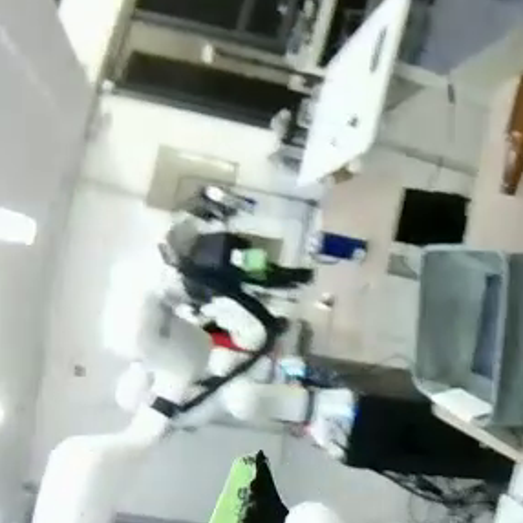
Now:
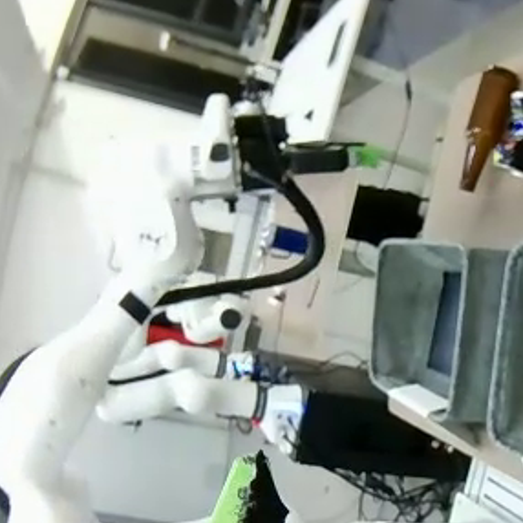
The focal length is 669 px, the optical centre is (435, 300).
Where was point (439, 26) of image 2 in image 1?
[481, 28]
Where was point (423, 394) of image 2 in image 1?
[466, 398]
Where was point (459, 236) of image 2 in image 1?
[500, 241]
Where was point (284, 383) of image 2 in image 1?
[333, 387]
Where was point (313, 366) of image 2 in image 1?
[363, 370]
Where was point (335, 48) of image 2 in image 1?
[377, 54]
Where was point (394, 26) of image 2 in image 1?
[436, 30]
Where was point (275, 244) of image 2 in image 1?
[323, 250]
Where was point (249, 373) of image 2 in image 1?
[300, 378]
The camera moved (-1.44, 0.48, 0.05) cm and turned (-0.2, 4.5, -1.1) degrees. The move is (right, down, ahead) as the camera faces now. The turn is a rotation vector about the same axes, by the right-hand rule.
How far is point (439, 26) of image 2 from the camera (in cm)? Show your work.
Same point in image 1: (481, 28)
Lens distortion: too large to triangulate
Estimated depth ≈ 344.4 cm
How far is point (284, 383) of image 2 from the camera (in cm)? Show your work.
Same point in image 1: (333, 387)
Lens distortion: small
With the camera's turn undone = (333, 387) rotated by (0.2, -4.5, 1.1) degrees = (277, 383)
Shift in x = 277 - 284 = -7 px, too small to triangulate
Estimated depth ≈ 187.5 cm
